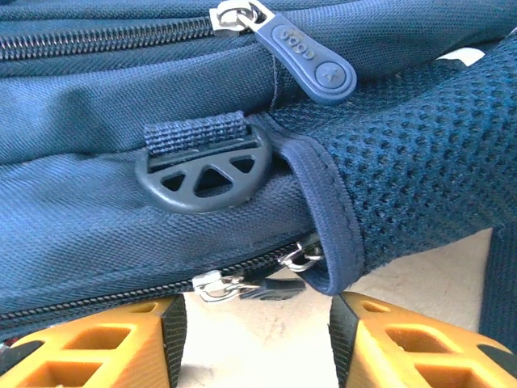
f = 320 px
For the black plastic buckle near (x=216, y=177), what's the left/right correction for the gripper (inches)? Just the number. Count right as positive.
-0.4
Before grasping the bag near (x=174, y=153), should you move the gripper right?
no
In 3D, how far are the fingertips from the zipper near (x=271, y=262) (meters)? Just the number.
0.018
